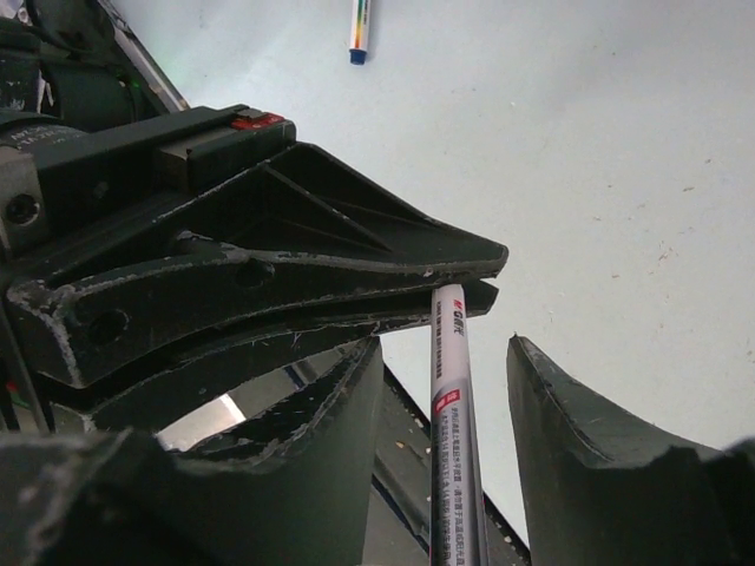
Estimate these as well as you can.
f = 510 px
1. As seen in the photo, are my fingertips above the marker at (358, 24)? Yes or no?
No
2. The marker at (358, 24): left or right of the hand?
left
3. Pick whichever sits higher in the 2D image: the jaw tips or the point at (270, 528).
The jaw tips
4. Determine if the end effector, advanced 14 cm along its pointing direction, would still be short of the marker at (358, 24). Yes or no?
Yes
